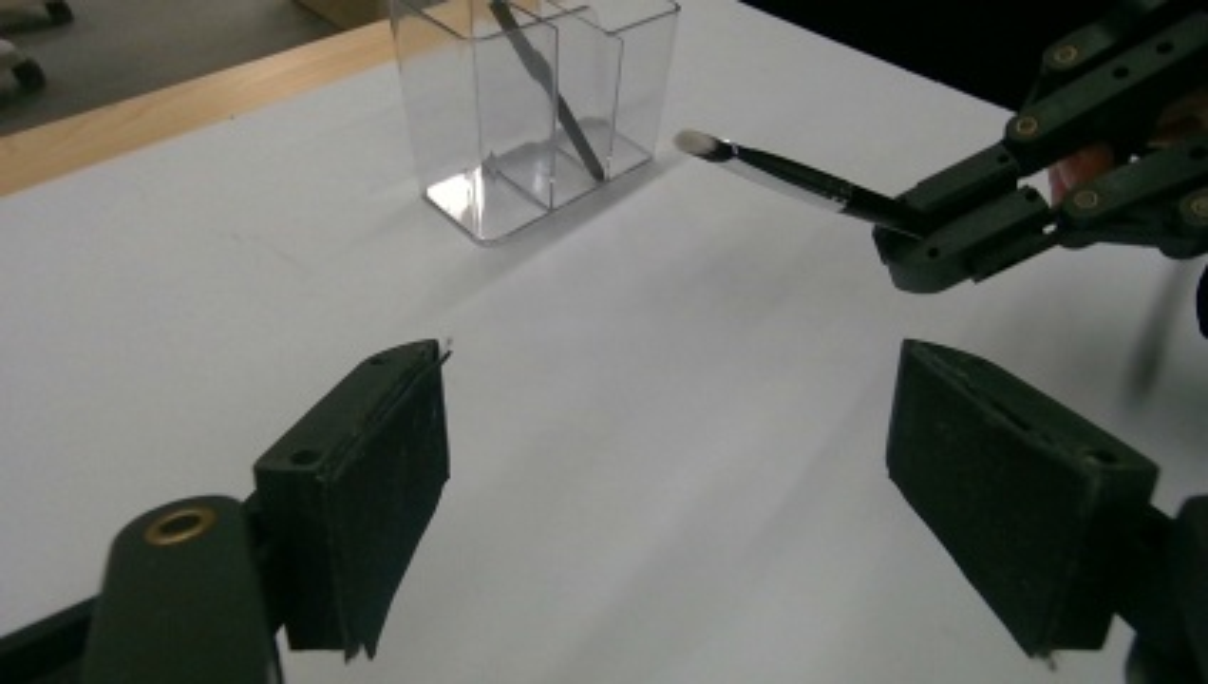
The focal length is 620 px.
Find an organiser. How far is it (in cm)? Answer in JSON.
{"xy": [534, 109], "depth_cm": 26.6}
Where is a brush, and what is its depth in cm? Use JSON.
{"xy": [790, 175], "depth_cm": 13.4}
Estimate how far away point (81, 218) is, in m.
0.290
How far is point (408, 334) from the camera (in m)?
0.261
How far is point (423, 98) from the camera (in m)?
0.267
